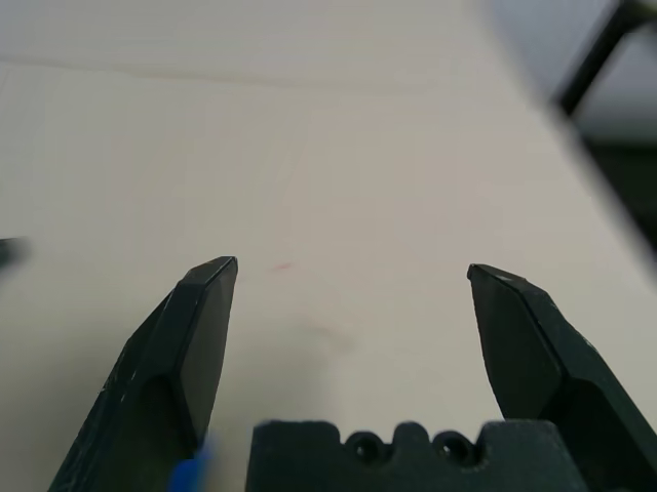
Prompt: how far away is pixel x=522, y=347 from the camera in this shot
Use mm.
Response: 92 mm

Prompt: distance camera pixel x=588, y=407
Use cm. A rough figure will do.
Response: 8 cm

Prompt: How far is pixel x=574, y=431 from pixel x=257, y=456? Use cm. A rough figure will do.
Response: 6 cm

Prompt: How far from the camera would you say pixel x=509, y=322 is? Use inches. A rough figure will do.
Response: 4 in

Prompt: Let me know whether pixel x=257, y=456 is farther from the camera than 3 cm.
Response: Yes

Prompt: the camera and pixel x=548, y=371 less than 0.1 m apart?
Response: Yes

